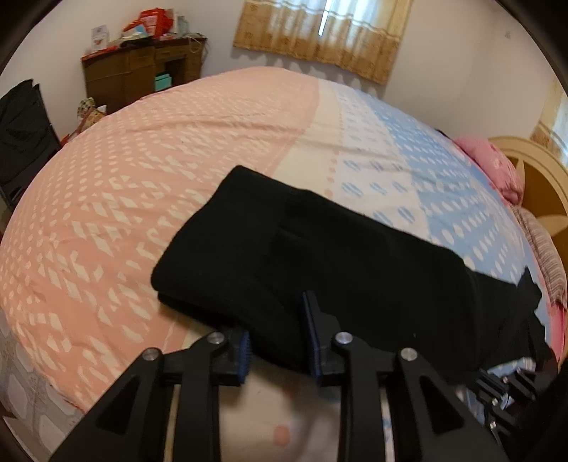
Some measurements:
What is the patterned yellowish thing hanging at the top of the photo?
It is a curtain.
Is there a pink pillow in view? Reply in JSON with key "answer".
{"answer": "yes"}
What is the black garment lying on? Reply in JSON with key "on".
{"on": "bed"}
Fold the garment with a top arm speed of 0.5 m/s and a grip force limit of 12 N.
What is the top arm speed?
0.5 m/s
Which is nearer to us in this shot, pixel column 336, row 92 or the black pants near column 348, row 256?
The black pants near column 348, row 256
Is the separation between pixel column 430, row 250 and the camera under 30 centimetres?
Yes
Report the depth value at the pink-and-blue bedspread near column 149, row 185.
~17.0 centimetres
